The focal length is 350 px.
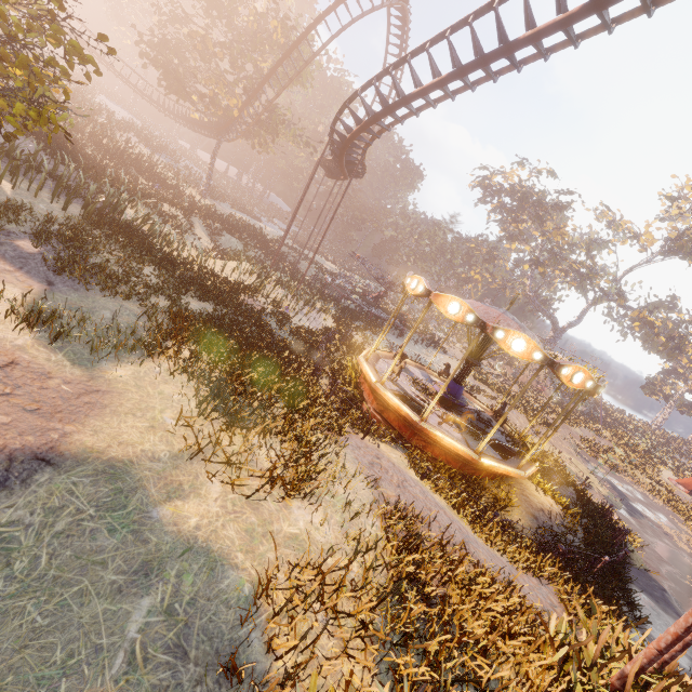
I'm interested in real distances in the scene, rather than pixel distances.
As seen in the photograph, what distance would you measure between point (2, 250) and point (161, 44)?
34.5 m

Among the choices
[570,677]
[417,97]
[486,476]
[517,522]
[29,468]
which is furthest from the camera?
[417,97]

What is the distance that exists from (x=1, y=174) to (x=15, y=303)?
24.1 ft

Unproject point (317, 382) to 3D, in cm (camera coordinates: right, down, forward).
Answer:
(-113, 142, 1360)

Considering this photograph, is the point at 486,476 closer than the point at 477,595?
No

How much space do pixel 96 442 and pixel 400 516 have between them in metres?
5.09

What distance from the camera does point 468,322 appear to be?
10000 mm

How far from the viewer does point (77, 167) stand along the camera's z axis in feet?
53.4

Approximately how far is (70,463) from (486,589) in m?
6.31

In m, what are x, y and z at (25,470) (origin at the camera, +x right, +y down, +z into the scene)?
(-3.58, 1.39, 3.86)

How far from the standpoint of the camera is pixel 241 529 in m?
4.55

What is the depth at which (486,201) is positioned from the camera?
52.3 meters

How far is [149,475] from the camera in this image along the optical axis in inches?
180

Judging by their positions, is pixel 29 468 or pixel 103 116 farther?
pixel 103 116

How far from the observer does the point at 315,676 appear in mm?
2957

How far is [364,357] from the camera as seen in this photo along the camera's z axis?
555 inches

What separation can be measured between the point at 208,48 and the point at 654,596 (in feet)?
146

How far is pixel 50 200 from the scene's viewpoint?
11531 millimetres

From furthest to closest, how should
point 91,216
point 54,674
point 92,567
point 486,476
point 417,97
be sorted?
point 417,97
point 91,216
point 486,476
point 92,567
point 54,674

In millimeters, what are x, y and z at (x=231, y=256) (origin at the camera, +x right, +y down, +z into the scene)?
(-7763, -6071, 23547)

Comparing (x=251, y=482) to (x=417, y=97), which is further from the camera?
(x=417, y=97)

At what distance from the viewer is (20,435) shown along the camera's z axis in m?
4.19

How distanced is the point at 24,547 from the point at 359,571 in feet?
12.3
